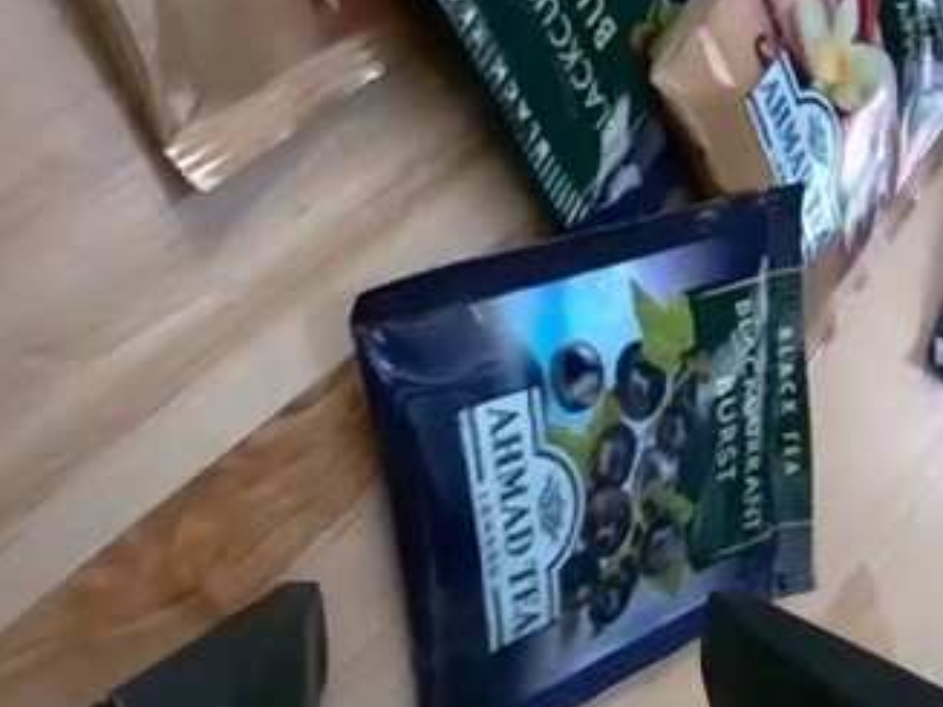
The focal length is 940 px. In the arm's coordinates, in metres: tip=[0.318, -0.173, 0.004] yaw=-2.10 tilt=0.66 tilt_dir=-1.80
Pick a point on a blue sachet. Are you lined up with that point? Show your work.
Blue sachet: at (586, 477)
Going straight down, the gripper lands at: (493, 621)
Offset right in the picture ~ 0.014 m
Offset up in the picture ~ 0.016 m
Picture right, in the arm's axes = (cos(yaw), sin(yaw)) = (cos(-2.10), sin(-2.10)) = (-0.505, -0.863)
Picture up, in the arm's axes = (-sin(yaw), cos(yaw)) = (0.863, -0.505)
Move = offset right * picture right + offset up * picture up = 0.014 * (-0.505, -0.863) + 0.016 * (0.863, -0.505) = (0.007, -0.020) m
New position = tip + move = (0.318, -0.173) + (0.007, -0.020) = (0.325, -0.193) m
Length of the move = sqrt(0.007**2 + (-0.020)**2) = 0.021 m
Lined up (within 0.02 m)? 0.021 >= 0.02, so no
